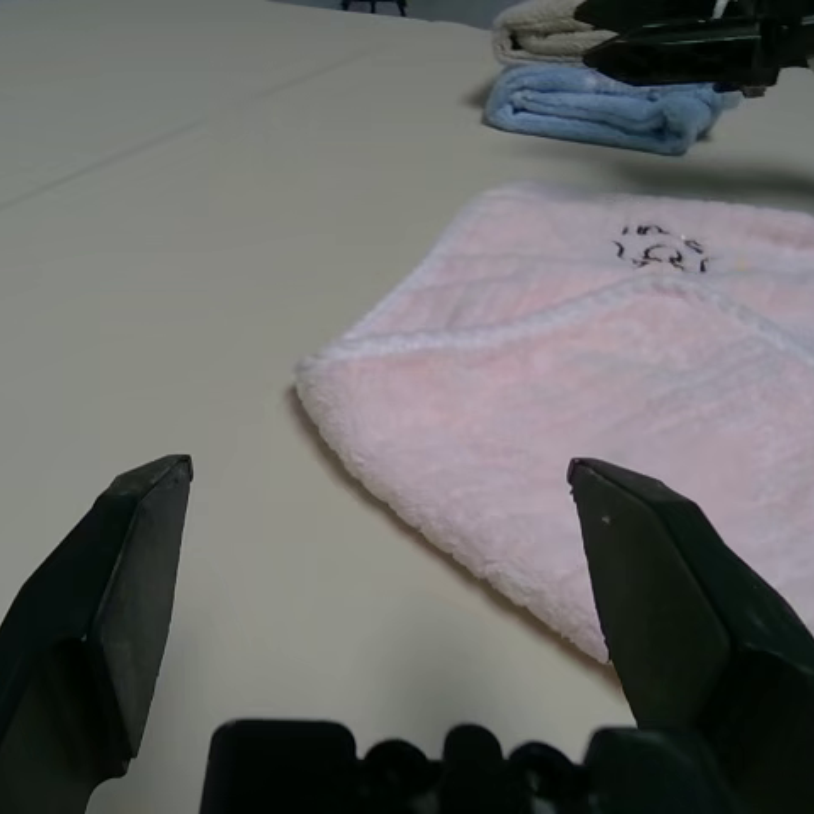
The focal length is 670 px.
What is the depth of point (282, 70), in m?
0.564
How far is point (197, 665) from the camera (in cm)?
17.6
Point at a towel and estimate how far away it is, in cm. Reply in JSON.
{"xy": [572, 102], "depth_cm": 47.2}
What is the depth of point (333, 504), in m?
0.217
